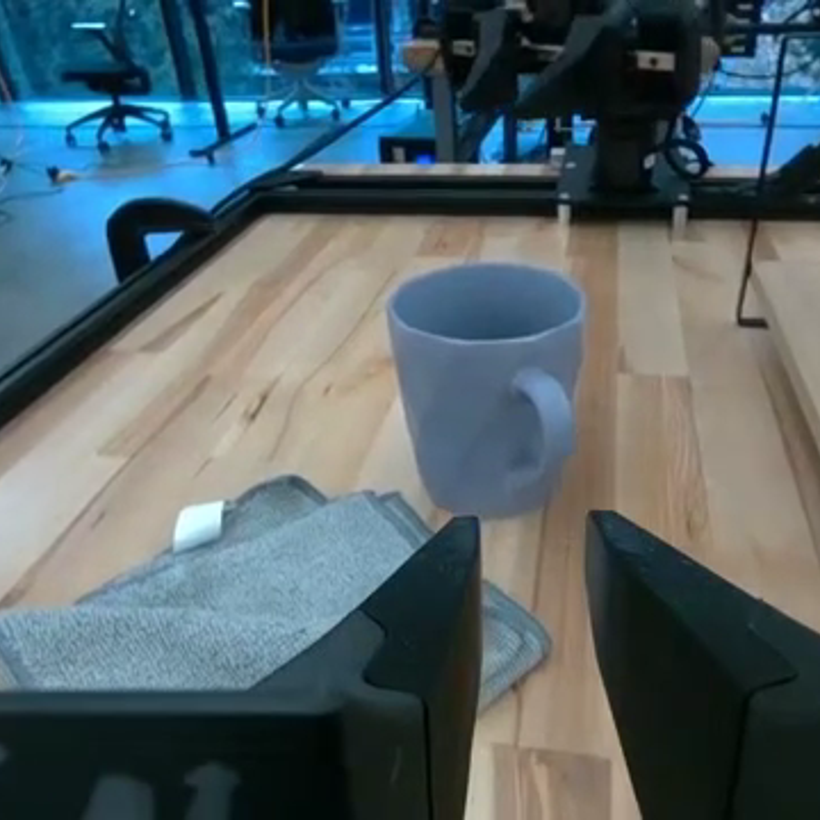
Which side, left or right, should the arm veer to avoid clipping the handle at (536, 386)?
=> left
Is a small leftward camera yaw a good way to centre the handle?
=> no
